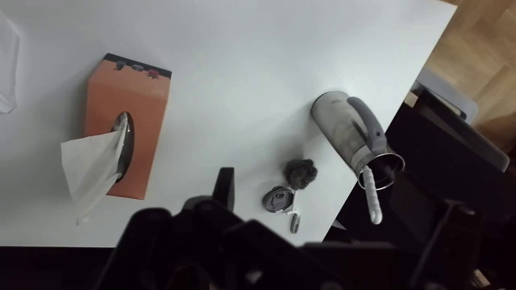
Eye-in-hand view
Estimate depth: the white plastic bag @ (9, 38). 489 millimetres
